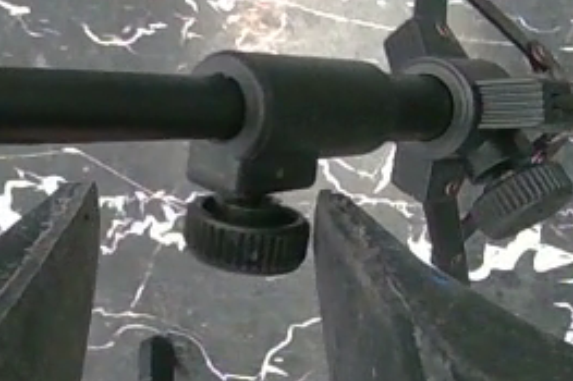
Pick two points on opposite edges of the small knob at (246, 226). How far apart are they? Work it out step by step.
Actual span ≈ 1.2 cm
Opposite edges: (243, 272), (248, 200)
Apparent span = √((248 − 243)² + (272 − 200)²) = 72 px
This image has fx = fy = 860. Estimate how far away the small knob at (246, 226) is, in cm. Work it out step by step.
Distance = focal length × actual span ÷ apparent span = 860 × 1.2 ÷ 72 = 14.3 cm
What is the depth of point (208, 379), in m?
0.341
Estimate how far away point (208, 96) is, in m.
0.132
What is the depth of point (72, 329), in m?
0.117
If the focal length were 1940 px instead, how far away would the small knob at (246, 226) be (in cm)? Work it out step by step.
Distance = focal length × actual span ÷ apparent span = 1940 × 1.2 ÷ 72 = 32.3 cm
